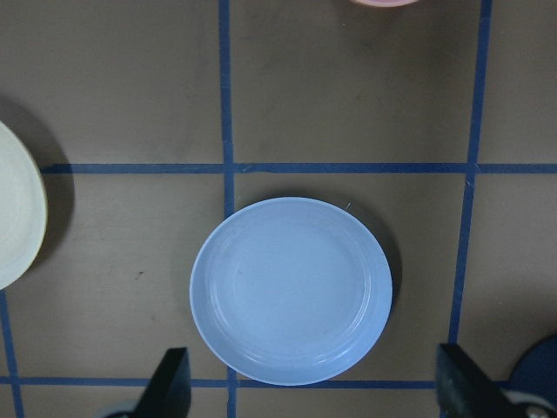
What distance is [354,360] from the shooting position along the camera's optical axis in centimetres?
41.2

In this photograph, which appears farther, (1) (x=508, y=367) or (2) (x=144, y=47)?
(1) (x=508, y=367)

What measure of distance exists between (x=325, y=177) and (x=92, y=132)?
228mm

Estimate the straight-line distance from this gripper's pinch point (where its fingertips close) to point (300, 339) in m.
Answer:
0.274

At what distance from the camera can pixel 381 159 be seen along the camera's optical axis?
1.259 feet

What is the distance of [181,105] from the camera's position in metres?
0.380

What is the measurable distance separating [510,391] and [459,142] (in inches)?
10.66

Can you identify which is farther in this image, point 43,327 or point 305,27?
point 43,327

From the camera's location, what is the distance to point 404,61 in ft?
1.196

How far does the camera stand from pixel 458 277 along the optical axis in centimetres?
40.6

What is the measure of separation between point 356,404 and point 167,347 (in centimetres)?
21.4

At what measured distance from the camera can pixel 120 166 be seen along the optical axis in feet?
1.290

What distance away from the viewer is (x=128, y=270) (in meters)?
0.416

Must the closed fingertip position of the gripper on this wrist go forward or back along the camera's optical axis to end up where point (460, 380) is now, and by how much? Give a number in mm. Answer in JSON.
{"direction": "back", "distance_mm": 33}

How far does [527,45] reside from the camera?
14.10 inches

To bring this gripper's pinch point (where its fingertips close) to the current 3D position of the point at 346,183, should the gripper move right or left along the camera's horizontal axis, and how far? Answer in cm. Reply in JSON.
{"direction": "right", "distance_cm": 5.2}

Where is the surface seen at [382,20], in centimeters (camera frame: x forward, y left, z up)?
(35.8, -9.1, 16.7)

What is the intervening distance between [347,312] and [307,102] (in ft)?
0.697

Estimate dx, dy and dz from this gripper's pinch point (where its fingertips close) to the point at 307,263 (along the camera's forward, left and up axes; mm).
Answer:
(245, -16, 3)

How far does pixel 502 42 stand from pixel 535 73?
0.042 meters

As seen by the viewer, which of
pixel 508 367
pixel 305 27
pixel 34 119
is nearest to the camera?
pixel 305 27

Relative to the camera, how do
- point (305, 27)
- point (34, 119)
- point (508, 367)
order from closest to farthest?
point (305, 27) → point (34, 119) → point (508, 367)

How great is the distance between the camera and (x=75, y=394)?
0.449 meters

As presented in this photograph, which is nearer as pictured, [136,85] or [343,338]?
[136,85]

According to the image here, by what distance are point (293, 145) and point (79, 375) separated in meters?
0.343

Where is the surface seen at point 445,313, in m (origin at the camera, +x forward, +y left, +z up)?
(0.415, -0.169, -0.107)

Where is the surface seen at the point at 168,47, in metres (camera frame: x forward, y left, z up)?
(0.369, 0.102, 0.148)
